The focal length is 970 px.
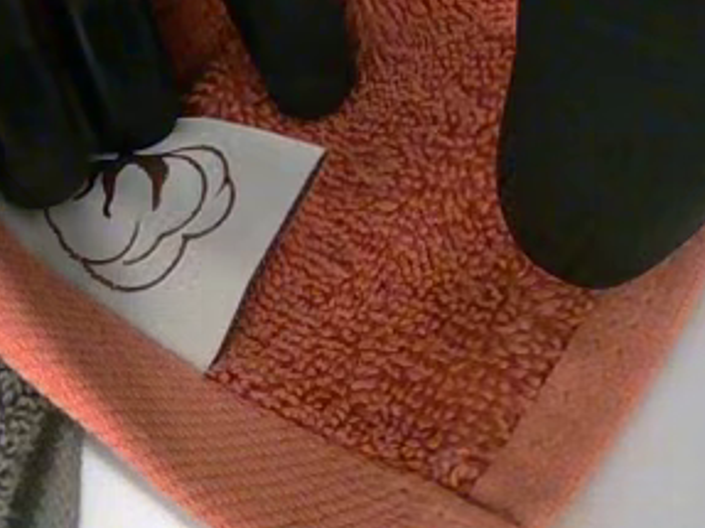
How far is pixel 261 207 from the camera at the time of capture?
12.4 cm

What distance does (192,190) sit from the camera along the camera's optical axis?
0.126 meters

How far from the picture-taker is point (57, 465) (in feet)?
0.412

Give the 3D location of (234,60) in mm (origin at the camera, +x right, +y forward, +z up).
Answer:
(-17, 134, 28)

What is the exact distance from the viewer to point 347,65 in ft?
0.415

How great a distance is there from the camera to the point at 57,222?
4.98 inches

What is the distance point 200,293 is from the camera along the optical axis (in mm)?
123

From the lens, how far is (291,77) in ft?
0.411

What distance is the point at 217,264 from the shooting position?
4.85 inches

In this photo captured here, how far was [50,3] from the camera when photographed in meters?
0.118

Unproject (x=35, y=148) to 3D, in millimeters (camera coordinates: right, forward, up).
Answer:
(-40, 118, 15)

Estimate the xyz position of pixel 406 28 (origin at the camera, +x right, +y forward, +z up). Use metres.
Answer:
(0.007, 0.128, 0.031)
